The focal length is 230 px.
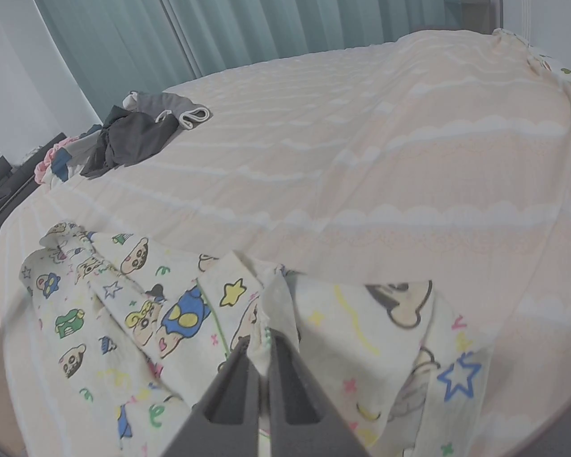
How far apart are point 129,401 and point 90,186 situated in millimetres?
623

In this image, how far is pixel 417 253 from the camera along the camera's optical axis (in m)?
0.149

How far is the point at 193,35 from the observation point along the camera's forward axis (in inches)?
45.38

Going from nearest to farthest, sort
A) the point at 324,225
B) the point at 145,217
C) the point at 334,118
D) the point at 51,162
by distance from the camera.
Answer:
the point at 324,225 → the point at 145,217 → the point at 334,118 → the point at 51,162

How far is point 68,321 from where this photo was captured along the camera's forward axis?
199mm

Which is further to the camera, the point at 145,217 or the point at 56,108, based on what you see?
the point at 56,108

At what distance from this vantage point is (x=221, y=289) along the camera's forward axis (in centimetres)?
15.9

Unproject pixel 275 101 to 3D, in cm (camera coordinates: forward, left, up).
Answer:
(52.4, 1.9, 31.3)

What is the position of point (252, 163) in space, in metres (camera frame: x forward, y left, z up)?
(0.333, 0.048, 0.096)

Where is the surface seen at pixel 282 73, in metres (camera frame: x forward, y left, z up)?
(0.732, -0.002, 0.552)

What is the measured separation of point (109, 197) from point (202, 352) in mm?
453

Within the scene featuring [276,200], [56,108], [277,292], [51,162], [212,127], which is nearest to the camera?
[277,292]

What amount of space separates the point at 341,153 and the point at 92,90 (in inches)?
111.19

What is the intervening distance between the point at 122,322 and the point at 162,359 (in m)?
0.081

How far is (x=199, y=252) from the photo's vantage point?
241mm

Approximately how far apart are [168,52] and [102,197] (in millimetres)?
1530

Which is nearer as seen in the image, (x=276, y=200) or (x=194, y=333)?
(x=194, y=333)

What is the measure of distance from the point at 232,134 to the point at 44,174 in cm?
80.6

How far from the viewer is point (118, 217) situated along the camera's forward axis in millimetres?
346

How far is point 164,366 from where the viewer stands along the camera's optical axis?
0.429 ft

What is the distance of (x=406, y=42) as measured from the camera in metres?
0.408

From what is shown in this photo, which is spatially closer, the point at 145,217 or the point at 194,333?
the point at 194,333

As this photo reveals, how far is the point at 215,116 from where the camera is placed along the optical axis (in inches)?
22.35
